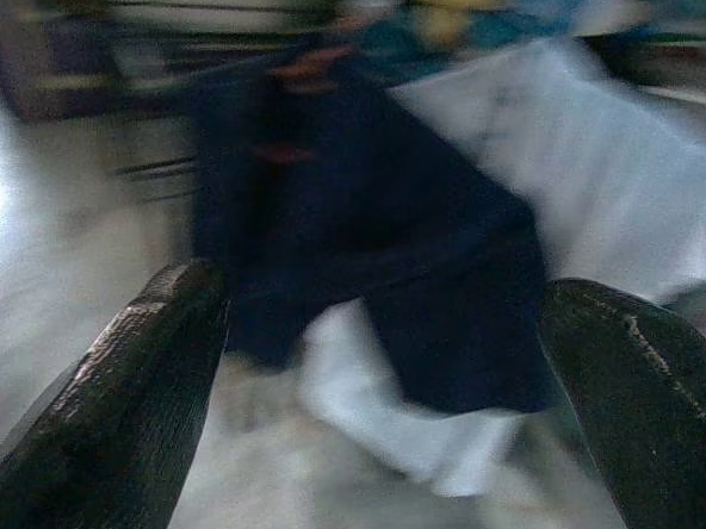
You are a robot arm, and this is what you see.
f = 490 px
The spot at pixel <456, 523> sits 81.7 centimetres from the camera.
With the spot at pixel <98, 353> set to zero depth, the spot at pixel <414, 480> sits at 79.3 centimetres.
The actual distance between the spot at pixel <692, 400> and the spot at pixel <414, 480> is close to 88.0 centimetres.
Relative to the camera, the spot at pixel <135, 405> sits at a depth of 6.2 centimetres.
The camera depth at the spot at pixel <692, 400> is 6.2 centimetres.
The camera sees the spot at pixel <692, 516> at a depth of 6.3 centimetres.
Measured in 3D, the distance from the spot at pixel <105, 419> to the spot at pixel <98, 353> is 1.2 centimetres.
The straight-line distance between the spot at pixel <692, 516> and the spot at pixel <135, 405> is 7.3 centimetres.
